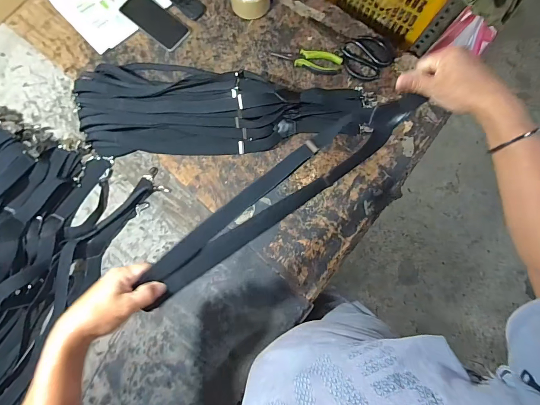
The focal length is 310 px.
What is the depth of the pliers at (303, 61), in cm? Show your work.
Opposite edges: (270, 54), (342, 65)
True span across the line of sight ≈ 17.2 cm
Span in the image = √((342 − 270)² + (65 − 54)²) = 73 px
Distance from the camera = focal length × true span / span in the image = 310 × 17.2 / 73 = 73.0 cm
